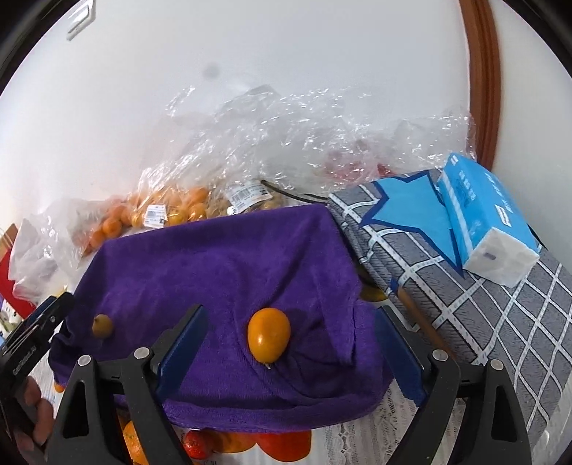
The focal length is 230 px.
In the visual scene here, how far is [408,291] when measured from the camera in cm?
14.5

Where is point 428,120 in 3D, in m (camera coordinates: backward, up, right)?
(-0.331, 0.222, 0.271)

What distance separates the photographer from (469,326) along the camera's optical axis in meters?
0.103

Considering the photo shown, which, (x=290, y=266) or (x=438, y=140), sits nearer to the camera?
(x=290, y=266)

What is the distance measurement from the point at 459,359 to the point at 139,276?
33.7 centimetres

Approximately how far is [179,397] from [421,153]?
1.474 feet

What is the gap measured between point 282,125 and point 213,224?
0.186 m

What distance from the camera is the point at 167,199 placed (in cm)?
32.0

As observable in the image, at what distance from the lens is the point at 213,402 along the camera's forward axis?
124mm

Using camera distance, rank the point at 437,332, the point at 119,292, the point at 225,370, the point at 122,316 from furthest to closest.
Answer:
1. the point at 119,292
2. the point at 122,316
3. the point at 225,370
4. the point at 437,332

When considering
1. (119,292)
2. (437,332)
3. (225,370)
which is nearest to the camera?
(437,332)

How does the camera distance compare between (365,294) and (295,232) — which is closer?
(365,294)

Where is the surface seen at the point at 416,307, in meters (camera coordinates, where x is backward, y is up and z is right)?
(-0.140, -0.054, 0.096)

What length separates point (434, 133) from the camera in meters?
0.319

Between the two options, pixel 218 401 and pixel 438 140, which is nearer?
pixel 218 401

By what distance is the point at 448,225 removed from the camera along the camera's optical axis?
0.202 meters

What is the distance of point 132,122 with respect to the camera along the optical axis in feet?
1.036

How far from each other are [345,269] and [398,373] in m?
0.107

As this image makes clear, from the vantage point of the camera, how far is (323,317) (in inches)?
6.72

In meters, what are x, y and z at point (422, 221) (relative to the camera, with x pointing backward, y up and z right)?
(-0.201, 0.013, 0.140)

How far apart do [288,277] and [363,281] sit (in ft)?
0.242

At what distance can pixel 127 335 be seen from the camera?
0.174 meters

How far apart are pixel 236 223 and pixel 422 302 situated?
202 millimetres
